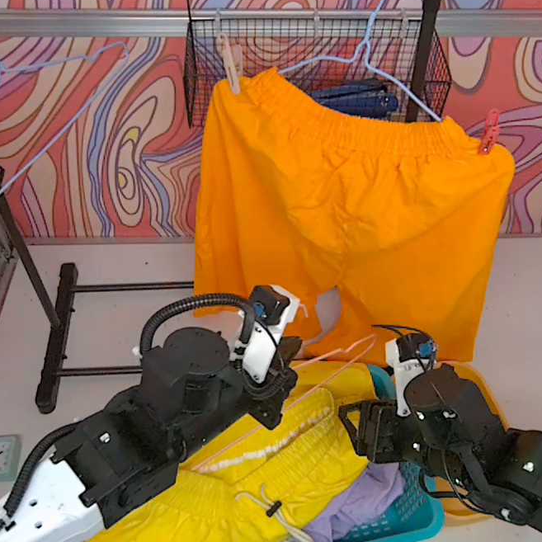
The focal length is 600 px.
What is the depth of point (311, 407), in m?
0.82
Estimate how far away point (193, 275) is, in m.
1.03
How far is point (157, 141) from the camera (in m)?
1.09
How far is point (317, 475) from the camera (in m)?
0.80
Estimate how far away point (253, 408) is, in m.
0.60
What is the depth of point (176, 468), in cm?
51.7
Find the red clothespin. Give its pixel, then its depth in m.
(493, 129), 0.648 m
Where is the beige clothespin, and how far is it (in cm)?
(234, 59), 76.3 cm
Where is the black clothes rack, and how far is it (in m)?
(61, 373), 1.022 m
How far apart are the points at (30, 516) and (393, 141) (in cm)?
54.8
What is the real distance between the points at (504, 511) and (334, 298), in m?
0.56
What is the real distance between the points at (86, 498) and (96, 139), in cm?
77.6
